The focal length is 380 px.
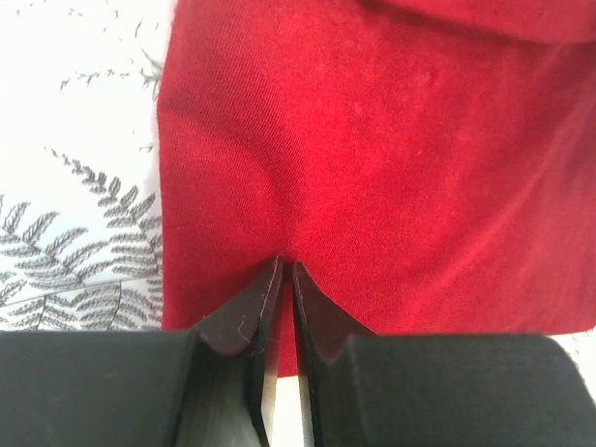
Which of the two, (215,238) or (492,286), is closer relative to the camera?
(215,238)

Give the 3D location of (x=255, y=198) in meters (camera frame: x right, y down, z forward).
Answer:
(-0.014, -0.008, 0.127)

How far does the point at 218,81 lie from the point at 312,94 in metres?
0.031

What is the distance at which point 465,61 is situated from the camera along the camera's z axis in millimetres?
142

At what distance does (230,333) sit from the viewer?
7.8cm

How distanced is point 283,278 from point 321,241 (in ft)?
0.066

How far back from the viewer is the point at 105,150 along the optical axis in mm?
114

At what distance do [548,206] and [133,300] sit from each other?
0.642 feet

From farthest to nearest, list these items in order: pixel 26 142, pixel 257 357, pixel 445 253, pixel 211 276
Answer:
1. pixel 445 253
2. pixel 211 276
3. pixel 26 142
4. pixel 257 357

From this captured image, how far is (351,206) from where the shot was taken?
145mm

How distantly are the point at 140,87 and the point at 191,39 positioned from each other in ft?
0.068

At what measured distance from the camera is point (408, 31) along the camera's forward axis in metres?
0.129

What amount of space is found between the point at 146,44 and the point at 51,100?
0.031 meters

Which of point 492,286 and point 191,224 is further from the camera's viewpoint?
point 492,286

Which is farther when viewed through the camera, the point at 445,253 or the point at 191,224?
the point at 445,253

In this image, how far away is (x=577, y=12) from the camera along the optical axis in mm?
150

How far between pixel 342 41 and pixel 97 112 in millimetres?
79

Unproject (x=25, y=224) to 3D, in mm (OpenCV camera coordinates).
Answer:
(-85, 0, 114)

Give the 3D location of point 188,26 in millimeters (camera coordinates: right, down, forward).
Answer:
(-31, -55, 105)

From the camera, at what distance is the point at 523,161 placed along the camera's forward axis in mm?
170

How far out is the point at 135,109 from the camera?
112 millimetres

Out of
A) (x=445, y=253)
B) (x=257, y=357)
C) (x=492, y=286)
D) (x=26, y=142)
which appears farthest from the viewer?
(x=492, y=286)

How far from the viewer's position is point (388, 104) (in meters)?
0.138
